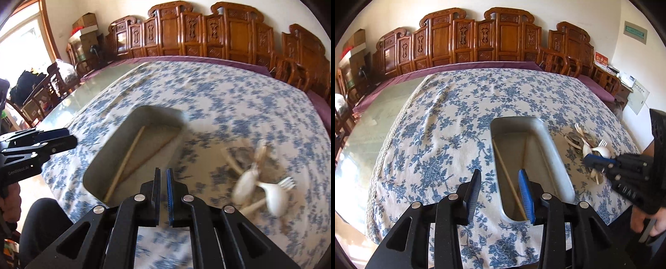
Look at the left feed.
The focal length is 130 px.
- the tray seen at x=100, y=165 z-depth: 211 mm
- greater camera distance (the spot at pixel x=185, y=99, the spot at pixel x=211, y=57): The spot at pixel x=211, y=57
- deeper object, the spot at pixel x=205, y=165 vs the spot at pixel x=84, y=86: The spot at pixel x=84, y=86
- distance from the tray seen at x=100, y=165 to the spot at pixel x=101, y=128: 162 mm
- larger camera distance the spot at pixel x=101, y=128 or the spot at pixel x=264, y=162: The spot at pixel x=101, y=128
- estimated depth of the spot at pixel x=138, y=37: 1258 mm
